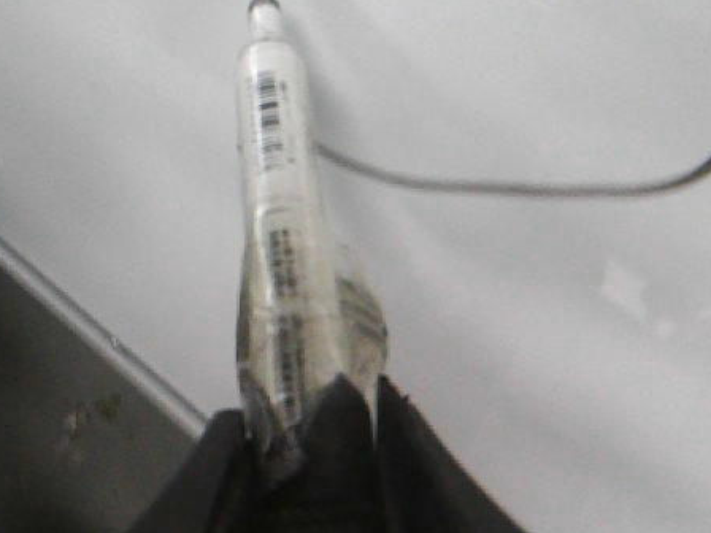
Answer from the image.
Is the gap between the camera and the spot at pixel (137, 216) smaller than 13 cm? No
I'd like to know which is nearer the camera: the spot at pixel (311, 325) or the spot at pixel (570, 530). The spot at pixel (311, 325)
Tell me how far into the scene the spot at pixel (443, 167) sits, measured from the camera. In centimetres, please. 19.8 cm
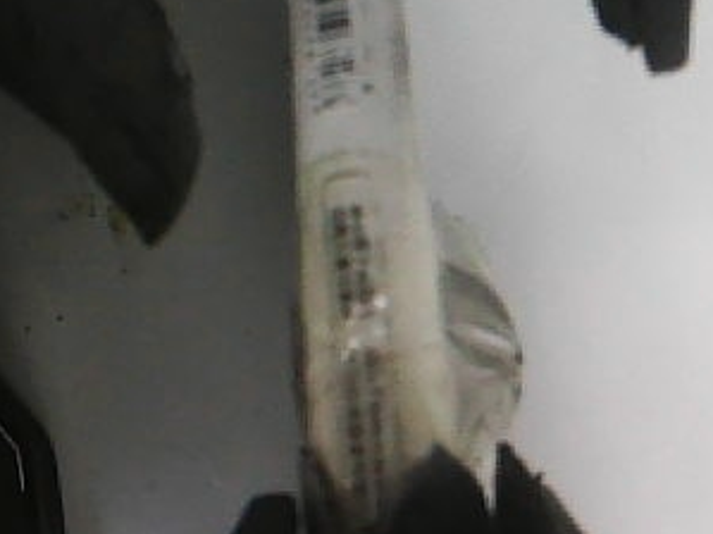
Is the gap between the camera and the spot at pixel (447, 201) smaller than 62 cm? Yes
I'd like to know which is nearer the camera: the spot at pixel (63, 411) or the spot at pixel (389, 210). The spot at pixel (389, 210)
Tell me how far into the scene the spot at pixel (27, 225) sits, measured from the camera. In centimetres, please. 111.9 cm
